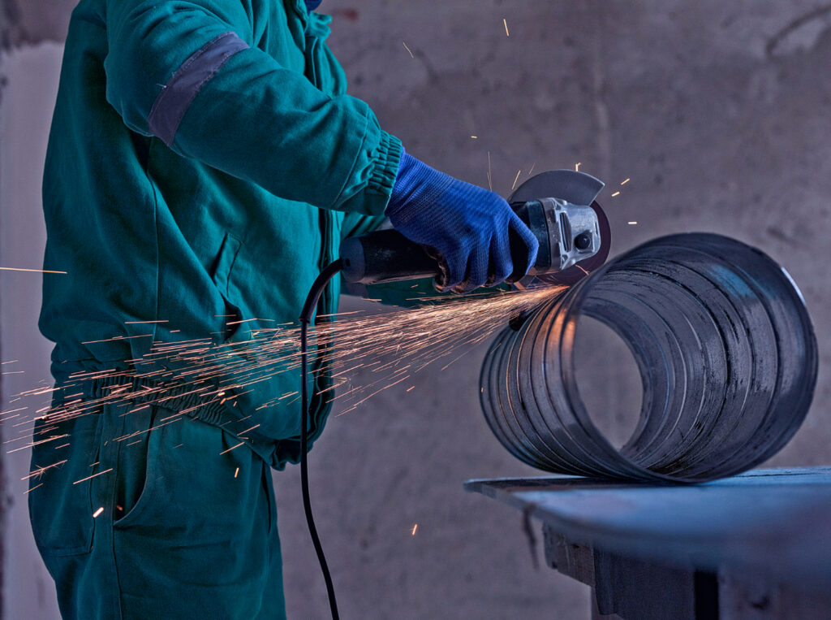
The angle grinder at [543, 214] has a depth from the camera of 37 inches.
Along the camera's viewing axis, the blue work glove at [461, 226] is 36 inches out.
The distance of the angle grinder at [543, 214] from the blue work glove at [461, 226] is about 4 inches.
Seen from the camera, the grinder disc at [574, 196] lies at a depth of 40 inches.
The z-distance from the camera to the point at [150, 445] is 36 inches.
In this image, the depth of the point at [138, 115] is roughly 33 inches.
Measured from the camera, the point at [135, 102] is 33 inches away.
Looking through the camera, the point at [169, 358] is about 36 inches away.
